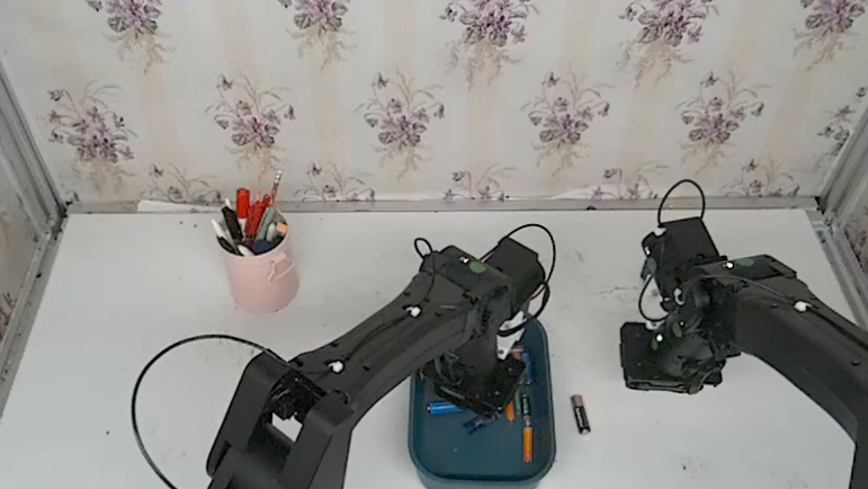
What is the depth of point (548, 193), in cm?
126.5
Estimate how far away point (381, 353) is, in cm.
65.1
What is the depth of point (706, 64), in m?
1.103
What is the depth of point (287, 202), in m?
1.261
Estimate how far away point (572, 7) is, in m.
1.045
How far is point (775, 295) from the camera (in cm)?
66.0
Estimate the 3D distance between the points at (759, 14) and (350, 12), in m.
0.520
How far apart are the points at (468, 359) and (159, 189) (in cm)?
64.6
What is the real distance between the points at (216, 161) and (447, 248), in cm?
55.7
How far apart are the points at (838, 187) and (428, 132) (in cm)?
62.3
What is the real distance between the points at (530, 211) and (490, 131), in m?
0.145
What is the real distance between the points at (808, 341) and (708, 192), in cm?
70.1
